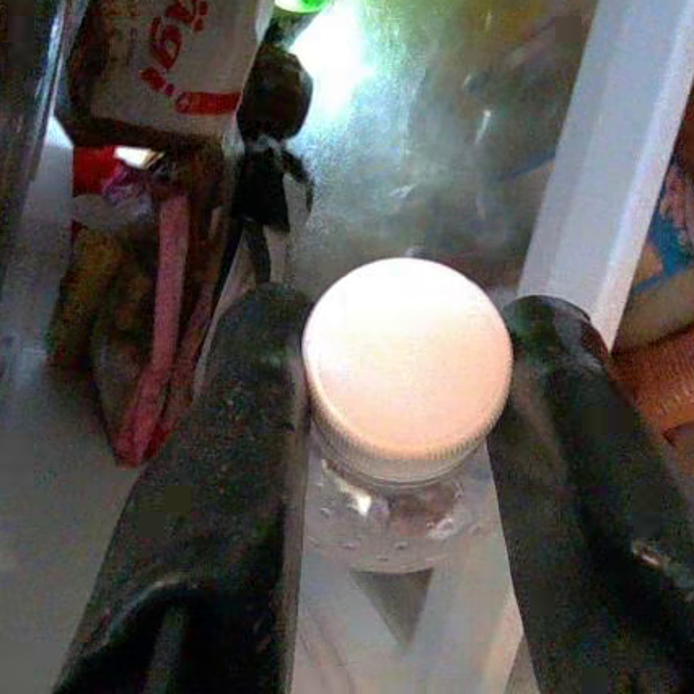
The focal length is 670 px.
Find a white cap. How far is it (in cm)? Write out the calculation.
Location: (406, 342)
Endpoints: (407, 259), (407, 481)
Apparent size = 481 - 259 = 222 px
Real size ~ 3.0 cm
Distance from the camera = focal length * real size / apparent size = 670 * 3.0 / 222 = 9.1 cm
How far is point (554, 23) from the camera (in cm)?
32.0
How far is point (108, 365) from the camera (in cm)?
42.7
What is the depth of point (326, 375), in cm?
8.2
